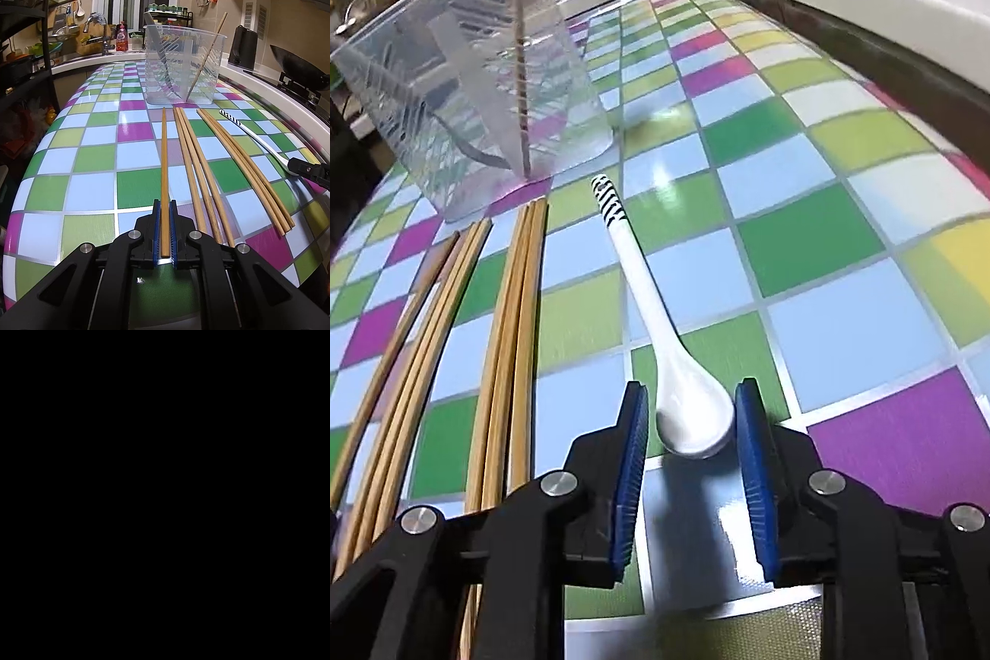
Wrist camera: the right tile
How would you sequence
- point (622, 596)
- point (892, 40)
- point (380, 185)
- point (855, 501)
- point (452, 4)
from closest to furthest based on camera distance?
point (855, 501) → point (622, 596) → point (452, 4) → point (892, 40) → point (380, 185)

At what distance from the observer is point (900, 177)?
164 millimetres

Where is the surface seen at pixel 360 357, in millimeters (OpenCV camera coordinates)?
(-183, 21, 243)

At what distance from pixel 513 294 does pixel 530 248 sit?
0.032m

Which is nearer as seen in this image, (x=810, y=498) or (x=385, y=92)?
(x=810, y=498)

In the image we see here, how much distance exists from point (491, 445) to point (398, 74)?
23.3 centimetres

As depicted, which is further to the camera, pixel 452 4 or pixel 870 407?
pixel 452 4

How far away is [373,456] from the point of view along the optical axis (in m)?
0.180

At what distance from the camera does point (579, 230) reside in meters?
0.234

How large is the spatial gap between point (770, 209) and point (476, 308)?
0.491 feet

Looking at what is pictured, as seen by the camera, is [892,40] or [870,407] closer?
[870,407]

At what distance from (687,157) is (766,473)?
19.6cm

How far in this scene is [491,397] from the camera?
0.175m

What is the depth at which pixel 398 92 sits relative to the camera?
23.5 cm

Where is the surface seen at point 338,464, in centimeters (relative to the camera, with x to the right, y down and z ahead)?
(-16.4, 7.3, 19.0)

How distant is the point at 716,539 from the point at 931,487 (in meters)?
0.058

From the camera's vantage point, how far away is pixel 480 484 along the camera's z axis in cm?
15.0

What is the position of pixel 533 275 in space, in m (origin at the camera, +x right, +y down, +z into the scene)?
(-0.061, -0.026, 0.217)

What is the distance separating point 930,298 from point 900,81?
17.7cm

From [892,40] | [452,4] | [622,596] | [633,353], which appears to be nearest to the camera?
[622,596]

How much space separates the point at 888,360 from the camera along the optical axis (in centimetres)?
12.6

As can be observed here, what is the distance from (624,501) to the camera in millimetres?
83

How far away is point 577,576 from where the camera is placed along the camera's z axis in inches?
2.83
